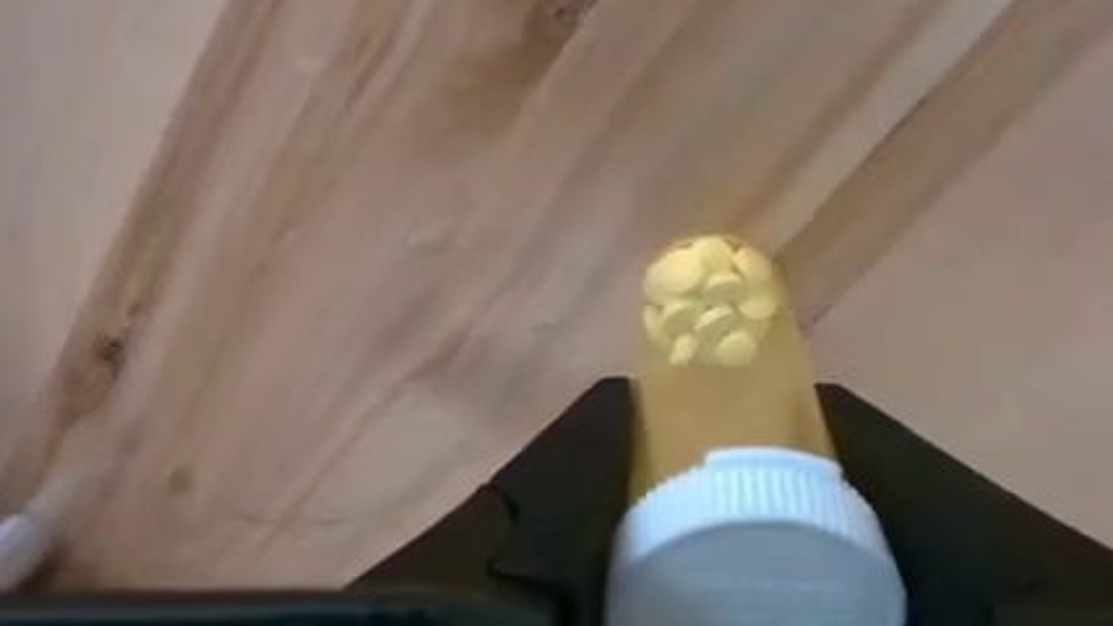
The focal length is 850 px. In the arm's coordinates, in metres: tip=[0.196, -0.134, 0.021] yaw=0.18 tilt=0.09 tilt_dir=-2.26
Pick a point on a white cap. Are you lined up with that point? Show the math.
White cap: pixel (754, 585)
Going straight down, the gripper lands at: (731, 428)
Error right in the picture ~ 0.002 m
Error up in the picture ~ 0.010 m (measured parallel to the ground, though from here the point appears below the landing spot)
Picture right, in the arm's axes = (cos(yaw), sin(yaw)) = (cos(0.18), sin(0.18)) = (0.984, 0.179)
Picture up, in the arm's axes = (-sin(yaw), cos(yaw)) = (-0.179, 0.984)
Move = error right * picture right + error up * picture up = 0.002 * (0.984, 0.179) + 0.010 * (-0.179, 0.984) = (0.000, 0.010) m
Target = tip + move = (0.196, -0.134) + (0.000, 0.010) = (0.196, -0.124) m
Length of the move = sqrt(0.000**2 + 0.010**2) = 0.010 m
Lined up (within 0.02 m)? 0.010 < 0.02, so yes
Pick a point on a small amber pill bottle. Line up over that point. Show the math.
Small amber pill bottle: pixel (723, 369)
Going straight down, the gripper lands at: (731, 428)
Error right in the picture ~ -0.001 m
Error up in the picture ~ 0.013 m
Picture right, in the arm's axes = (cos(yaw), sin(yaw)) = (cos(0.18), sin(0.18)) = (0.984, 0.179)
Picture up, in the arm's axes = (-sin(yaw), cos(yaw)) = (-0.179, 0.984)
Move = error right * picture right + error up * picture up = -0.001 * (0.984, 0.179) + 0.013 * (-0.179, 0.984) = (-0.003, 0.013) m
Target = tip + move = (0.196, -0.134) + (-0.003, 0.013) = (0.193, -0.121) m
Length of the move = sqrt((-0.003)**2 + 0.013**2) = 0.013 m
Lined up before moving (within 0.02 m)? 0.013 < 0.02, so yes
